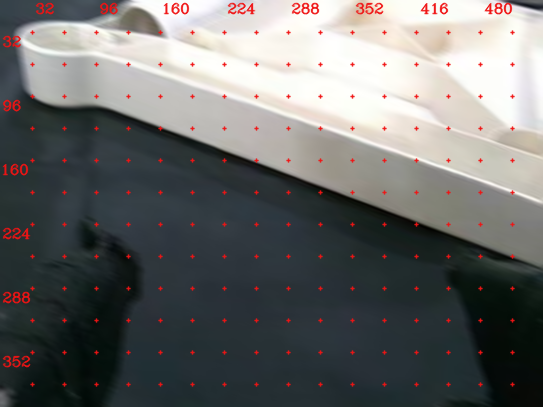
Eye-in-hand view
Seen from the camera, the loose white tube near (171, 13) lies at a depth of thirty-four centimetres.
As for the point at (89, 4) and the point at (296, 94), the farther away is the point at (89, 4).
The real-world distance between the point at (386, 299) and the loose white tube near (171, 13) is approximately twenty-four centimetres.
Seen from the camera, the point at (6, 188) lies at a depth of twenty-four centimetres.
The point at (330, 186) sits twenty-seven centimetres from the camera.
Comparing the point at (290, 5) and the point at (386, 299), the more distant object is the point at (290, 5).
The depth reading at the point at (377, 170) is twenty-five centimetres.
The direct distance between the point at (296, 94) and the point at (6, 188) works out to sixteen centimetres.
